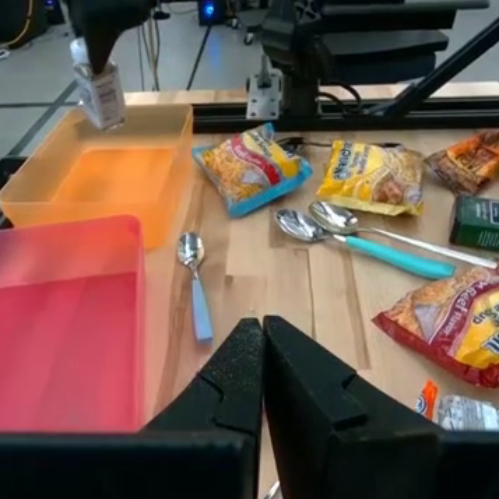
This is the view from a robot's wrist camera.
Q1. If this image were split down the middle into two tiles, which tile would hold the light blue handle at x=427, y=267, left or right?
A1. right

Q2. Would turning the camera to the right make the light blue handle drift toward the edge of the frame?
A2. no

